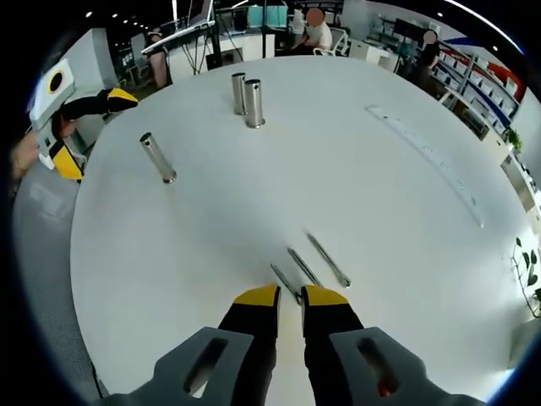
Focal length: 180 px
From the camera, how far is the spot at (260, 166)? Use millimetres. around 185 mm
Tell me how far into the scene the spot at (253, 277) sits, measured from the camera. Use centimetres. around 13 cm
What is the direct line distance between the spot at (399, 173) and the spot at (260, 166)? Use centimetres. around 17 cm
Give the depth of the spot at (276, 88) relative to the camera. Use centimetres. around 30 cm
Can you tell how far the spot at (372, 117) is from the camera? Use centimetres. around 26 cm
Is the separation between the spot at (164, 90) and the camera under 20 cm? nope
